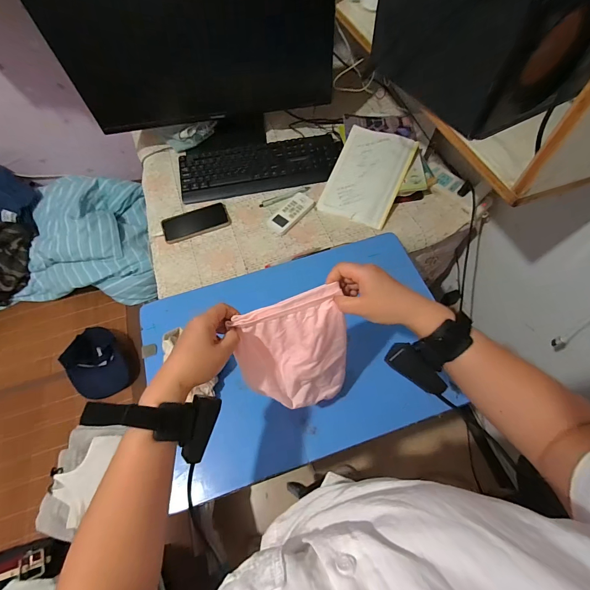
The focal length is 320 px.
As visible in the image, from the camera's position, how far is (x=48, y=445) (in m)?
0.912

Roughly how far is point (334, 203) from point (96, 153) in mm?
1022

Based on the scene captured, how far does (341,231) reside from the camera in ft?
2.603

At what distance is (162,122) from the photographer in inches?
35.69

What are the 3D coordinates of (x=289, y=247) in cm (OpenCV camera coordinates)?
(-1.3, -11.5, 78.3)

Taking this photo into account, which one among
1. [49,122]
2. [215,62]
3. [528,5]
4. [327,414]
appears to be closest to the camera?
[528,5]

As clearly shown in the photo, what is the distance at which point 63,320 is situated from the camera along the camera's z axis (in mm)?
1081

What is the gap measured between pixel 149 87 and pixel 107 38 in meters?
0.122

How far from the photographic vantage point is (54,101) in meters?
1.080

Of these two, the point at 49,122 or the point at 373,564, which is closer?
the point at 373,564

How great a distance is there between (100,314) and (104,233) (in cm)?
27.0

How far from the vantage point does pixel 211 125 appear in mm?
929

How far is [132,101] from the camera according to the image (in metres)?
0.842

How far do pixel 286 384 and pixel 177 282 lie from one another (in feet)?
1.309

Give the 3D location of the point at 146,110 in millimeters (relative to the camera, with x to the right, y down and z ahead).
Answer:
(-401, -496, 867)

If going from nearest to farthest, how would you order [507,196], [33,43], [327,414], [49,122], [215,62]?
[507,196] < [327,414] < [215,62] < [33,43] < [49,122]

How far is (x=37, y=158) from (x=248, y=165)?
34.74 inches

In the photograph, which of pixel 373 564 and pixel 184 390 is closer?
pixel 373 564

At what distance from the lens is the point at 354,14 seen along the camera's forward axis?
661 mm

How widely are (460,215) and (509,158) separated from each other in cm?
36.4

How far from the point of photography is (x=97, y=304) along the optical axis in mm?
1100

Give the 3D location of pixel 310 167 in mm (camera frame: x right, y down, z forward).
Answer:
(43, -349, 883)
